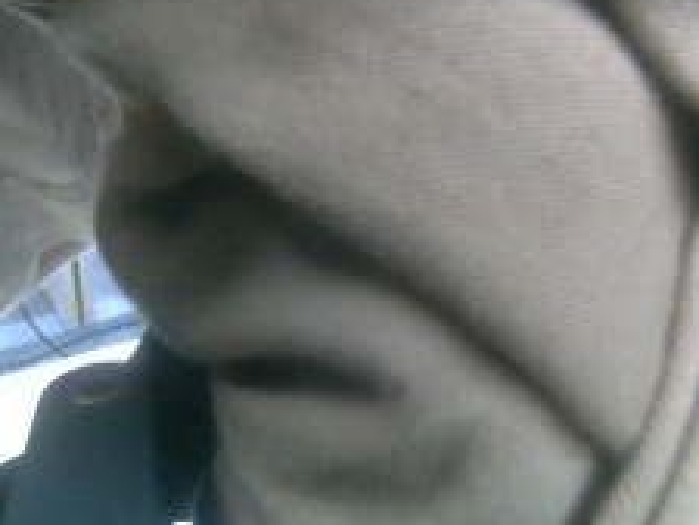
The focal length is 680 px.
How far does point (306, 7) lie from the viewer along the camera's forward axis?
55 mm

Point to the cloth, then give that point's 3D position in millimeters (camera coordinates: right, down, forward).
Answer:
(442, 240), at (8, -2, 55)

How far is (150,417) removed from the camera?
72 mm

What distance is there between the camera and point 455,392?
2.26 inches

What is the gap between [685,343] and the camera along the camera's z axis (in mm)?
58

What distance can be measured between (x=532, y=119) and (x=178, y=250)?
36 millimetres

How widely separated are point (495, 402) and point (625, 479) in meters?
0.01

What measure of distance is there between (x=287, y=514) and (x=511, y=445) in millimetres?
22

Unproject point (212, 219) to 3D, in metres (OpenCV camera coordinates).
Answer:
(-0.013, -0.004, 0.064)

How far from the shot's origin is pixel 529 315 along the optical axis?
5.5cm

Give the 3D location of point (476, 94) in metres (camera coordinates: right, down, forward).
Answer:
(0.010, -0.014, 0.054)

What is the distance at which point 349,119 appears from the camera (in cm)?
5.4

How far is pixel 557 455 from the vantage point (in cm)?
5.7

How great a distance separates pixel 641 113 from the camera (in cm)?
5.5
